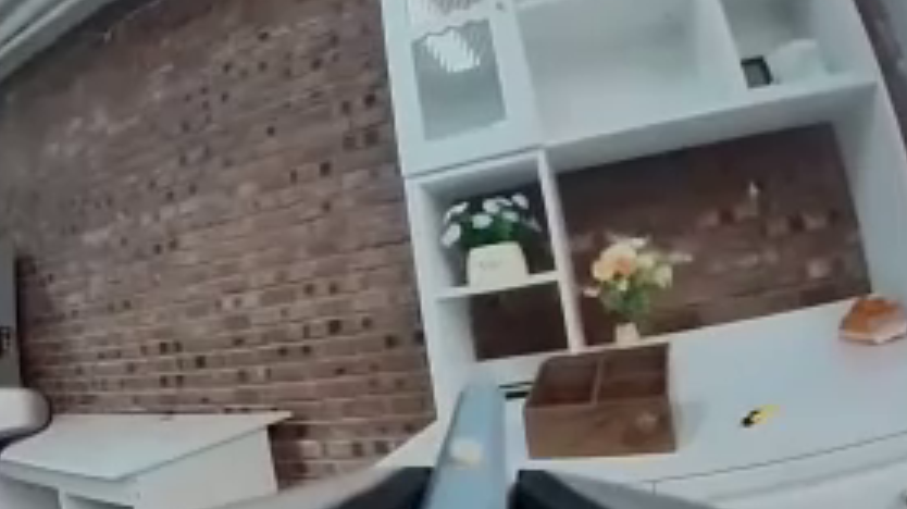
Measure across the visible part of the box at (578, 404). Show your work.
True size ≈ 18.0 cm
Edges: (527, 409), (667, 397)
Size in the image = √((667 - 527)² + (409 - 397)²) = 141 px
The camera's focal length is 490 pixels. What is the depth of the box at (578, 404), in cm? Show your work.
Depth = focal length × true size / size in the image = 490 × 18.0 / 141 = 62.6 cm
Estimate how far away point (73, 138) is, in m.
1.789
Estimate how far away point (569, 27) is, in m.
1.111
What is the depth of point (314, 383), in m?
1.366
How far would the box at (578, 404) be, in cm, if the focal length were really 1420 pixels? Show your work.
Depth = focal length × true size / size in the image = 1420 × 18.0 / 141 = 181.3 cm
